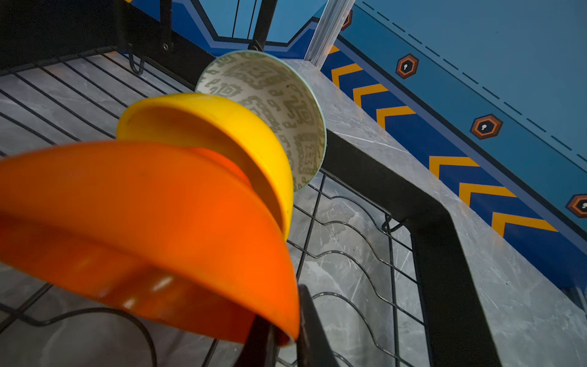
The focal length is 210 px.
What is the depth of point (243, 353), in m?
0.061
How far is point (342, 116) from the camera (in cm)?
42.0
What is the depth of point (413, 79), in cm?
46.5
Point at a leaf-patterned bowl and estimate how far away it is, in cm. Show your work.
Location: (247, 77)
Edge pixels: (221, 56), (323, 159)
Span in the image = sqrt((323 - 221)^2 + (159 - 56)^2) = 145 px
Physical span: about 11.1 cm
Depth = focal length * physical span / span in the image = 210 * 11.1 / 145 = 16.1 cm
